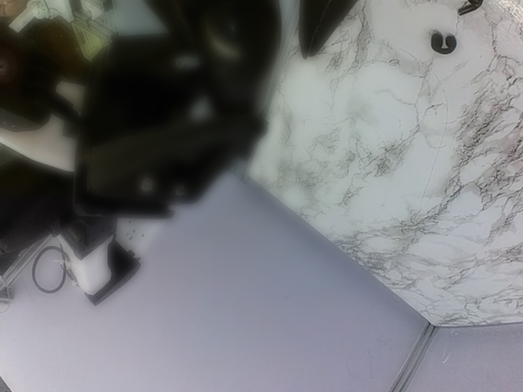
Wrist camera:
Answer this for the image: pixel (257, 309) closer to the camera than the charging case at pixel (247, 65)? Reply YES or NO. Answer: NO
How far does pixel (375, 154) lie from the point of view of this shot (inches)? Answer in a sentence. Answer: I'd estimate 15.6 inches.
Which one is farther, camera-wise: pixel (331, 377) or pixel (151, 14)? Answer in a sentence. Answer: My answer is pixel (331, 377).
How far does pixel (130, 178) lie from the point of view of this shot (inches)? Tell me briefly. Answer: 4.4 inches or so.
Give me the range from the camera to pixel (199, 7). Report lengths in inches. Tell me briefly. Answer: 2.7 inches, roughly.
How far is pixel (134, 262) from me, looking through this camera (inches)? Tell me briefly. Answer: Somewhere near 17.8 inches.
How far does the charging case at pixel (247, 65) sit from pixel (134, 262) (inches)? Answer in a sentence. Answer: That's roughly 18.2 inches.
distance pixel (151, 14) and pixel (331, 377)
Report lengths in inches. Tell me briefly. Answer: 38.0 inches
